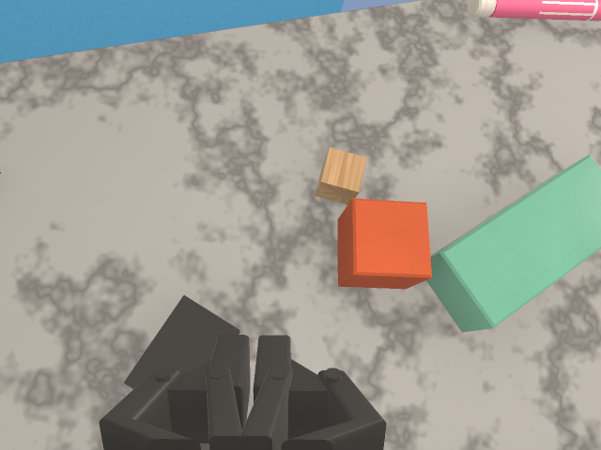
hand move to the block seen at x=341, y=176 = Right: 3.7 centimeters / up: 3.9 centimeters / forward: 8.8 centimeters.
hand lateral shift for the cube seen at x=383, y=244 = Right: 5.2 centimeters.
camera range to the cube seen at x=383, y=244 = 19.2 centimeters.
